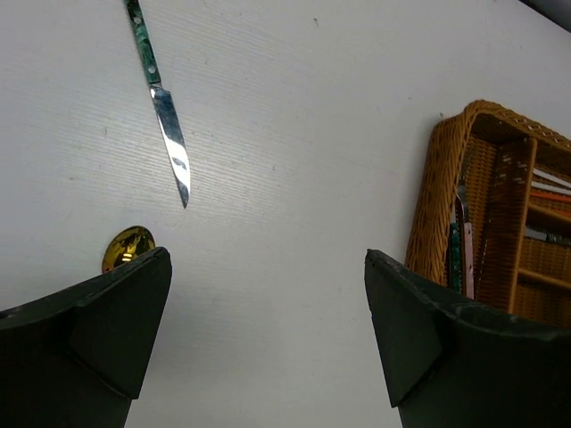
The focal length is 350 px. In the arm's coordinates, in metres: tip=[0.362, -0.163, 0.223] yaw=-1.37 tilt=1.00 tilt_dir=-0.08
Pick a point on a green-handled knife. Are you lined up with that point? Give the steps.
Green-handled knife: at (161, 97)
Spot straight below the gripper: (188, 244)
Gap right in the image ≈ -0.030 m
Gap up in the image ≈ 0.141 m
Image right, in the arm's axes = (cos(yaw), sin(yaw)) = (cos(-1.37), sin(-1.37)) = (0.199, -0.980)
Image up, in the arm's axes = (-sin(yaw), cos(yaw)) = (0.980, 0.199)
Move = gap right × image right + gap up × image up = -0.030 × (0.199, -0.980) + 0.141 × (0.980, 0.199) = (0.132, 0.057) m
New position = tip + move = (0.362, -0.163) + (0.132, 0.057) = (0.494, -0.106) m
Length of the move = √(0.132² + 0.057²) = 0.144 m
Lined up (within 0.02 m)? 0.144 ≥ 0.02, so no
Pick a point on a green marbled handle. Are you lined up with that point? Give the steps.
Green marbled handle: at (155, 78)
Spot straight below the gripper: (188, 244)
Gap right in the image ≈ -0.035 m
Gap up in the image ≈ 0.158 m
Image right, in the arm's axes = (cos(yaw), sin(yaw)) = (cos(-1.37), sin(-1.37)) = (0.199, -0.980)
Image up, in the arm's axes = (-sin(yaw), cos(yaw)) = (0.980, 0.199)
Move = gap right × image right + gap up × image up = -0.035 × (0.199, -0.980) + 0.158 × (0.980, 0.199) = (0.148, 0.066) m
New position = tip + move = (0.362, -0.163) + (0.148, 0.066) = (0.510, -0.097) m
Length of the move = √(0.148² + 0.066²) = 0.162 m
Lined up (within 0.02 m)? 0.162 ≥ 0.02, so no
